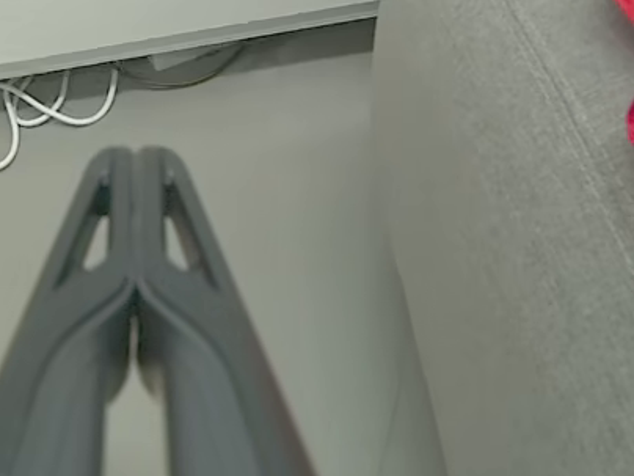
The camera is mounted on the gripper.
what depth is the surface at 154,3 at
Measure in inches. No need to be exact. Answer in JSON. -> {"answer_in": 30}
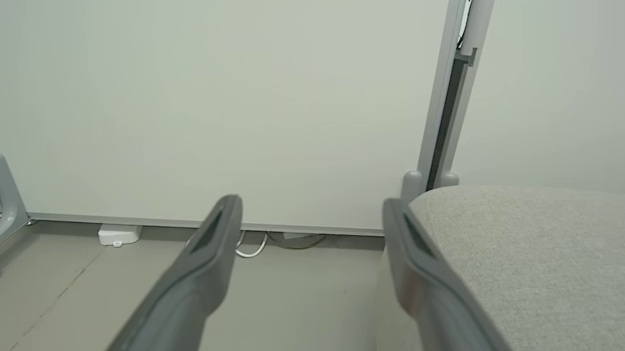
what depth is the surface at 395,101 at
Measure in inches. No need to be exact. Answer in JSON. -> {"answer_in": 28}
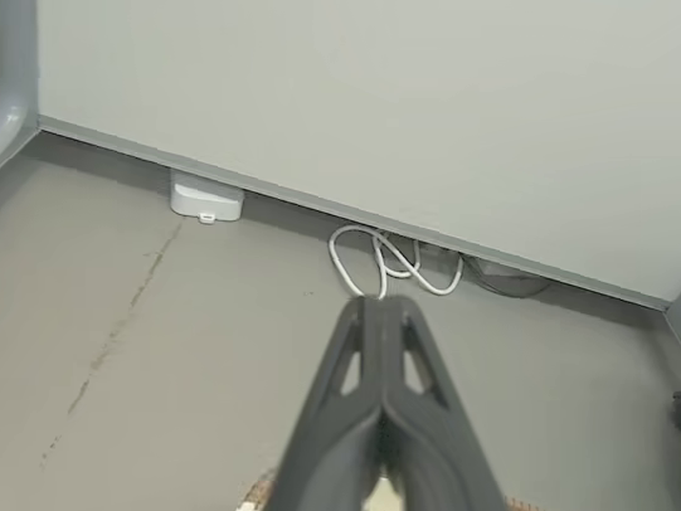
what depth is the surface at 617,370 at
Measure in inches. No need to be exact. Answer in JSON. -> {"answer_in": 33}
